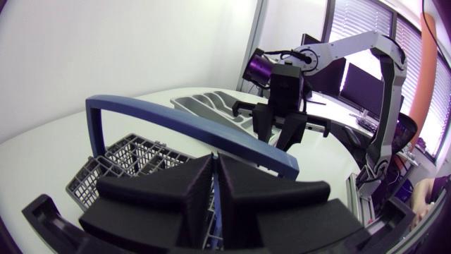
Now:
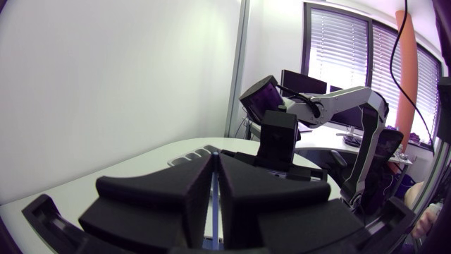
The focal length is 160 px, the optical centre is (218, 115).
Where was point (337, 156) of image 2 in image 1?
[351, 133]
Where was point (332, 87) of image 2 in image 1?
[351, 65]
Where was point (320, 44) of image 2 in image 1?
[342, 23]
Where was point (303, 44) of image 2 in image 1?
[325, 18]
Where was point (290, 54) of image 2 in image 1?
[312, 26]
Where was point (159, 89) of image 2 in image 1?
[172, 27]
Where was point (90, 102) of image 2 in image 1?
[95, 30]
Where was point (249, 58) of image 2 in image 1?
[268, 22]
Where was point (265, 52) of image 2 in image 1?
[285, 20]
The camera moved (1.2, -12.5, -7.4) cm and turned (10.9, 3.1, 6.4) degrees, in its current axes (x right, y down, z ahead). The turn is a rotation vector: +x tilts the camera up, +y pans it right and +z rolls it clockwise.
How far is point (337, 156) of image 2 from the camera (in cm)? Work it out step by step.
Same point in image 1: (351, 133)
Lens distortion: too large to triangulate
Estimated depth ~ 92.7 cm
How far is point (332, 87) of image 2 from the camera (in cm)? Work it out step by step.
Same point in image 1: (351, 65)
Lens distortion: too large to triangulate
Estimated depth ~ 142.3 cm
